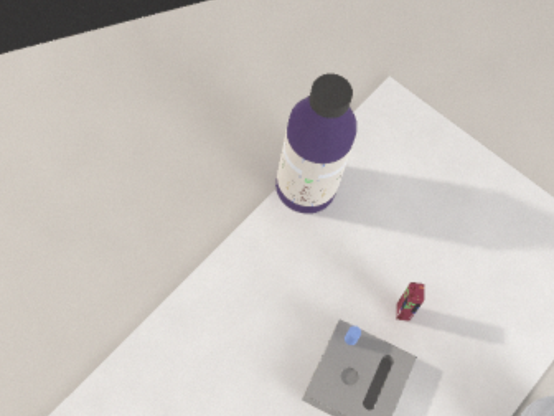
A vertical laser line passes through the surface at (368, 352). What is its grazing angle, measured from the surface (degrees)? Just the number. 90
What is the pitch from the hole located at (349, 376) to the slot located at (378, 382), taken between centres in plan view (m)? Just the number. 0.02
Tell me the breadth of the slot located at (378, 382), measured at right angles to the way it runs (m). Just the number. 0.01
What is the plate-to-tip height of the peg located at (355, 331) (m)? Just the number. 0.02
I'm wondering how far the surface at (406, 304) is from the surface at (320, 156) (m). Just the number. 0.13
